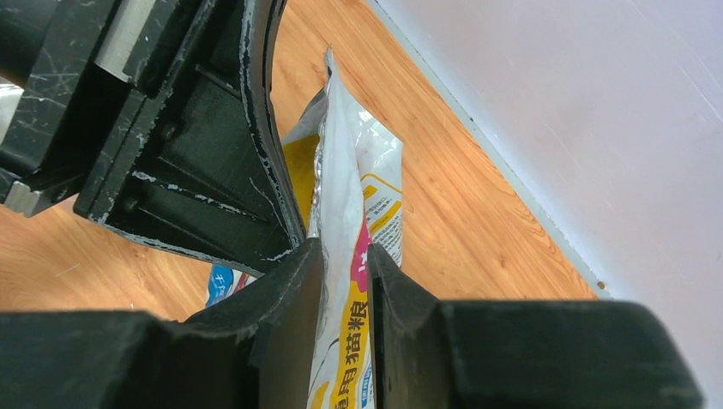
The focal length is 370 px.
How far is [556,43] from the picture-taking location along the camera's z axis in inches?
15.57

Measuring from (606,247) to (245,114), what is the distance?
1.827 feet

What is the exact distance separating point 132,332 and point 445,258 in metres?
0.47

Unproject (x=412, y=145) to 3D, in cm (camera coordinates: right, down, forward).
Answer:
(6.9, -8.1, 50.4)

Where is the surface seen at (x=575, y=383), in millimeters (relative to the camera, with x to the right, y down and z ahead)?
(17, 14, 30)

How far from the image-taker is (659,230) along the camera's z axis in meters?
0.44

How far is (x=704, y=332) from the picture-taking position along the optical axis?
479mm

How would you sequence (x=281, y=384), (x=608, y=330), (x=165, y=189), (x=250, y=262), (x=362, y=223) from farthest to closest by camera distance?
1. (x=362, y=223)
2. (x=250, y=262)
3. (x=165, y=189)
4. (x=281, y=384)
5. (x=608, y=330)

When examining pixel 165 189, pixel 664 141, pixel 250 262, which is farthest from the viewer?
pixel 664 141

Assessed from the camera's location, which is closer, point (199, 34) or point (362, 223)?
point (199, 34)

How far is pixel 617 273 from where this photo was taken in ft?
1.74

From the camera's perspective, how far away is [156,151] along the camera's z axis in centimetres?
11.7

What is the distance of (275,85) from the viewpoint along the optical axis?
46.7 centimetres

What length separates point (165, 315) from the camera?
381 millimetres

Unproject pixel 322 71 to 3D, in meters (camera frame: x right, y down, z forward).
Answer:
(-0.051, -0.177, 0.489)

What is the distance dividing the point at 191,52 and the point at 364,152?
13.7 centimetres

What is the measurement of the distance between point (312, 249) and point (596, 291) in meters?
0.57

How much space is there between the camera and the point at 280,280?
0.335 ft

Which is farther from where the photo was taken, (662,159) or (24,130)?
(662,159)

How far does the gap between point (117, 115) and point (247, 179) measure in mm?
44

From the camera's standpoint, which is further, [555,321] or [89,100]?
[89,100]

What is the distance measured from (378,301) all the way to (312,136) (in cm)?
13.8

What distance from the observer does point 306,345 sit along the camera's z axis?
0.377ft
